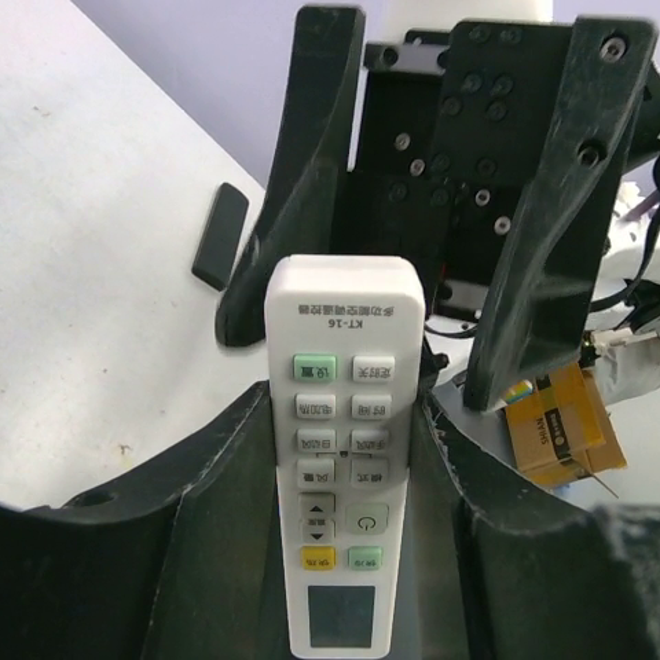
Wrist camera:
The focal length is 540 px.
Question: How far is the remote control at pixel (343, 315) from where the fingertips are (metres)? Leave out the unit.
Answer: 0.038

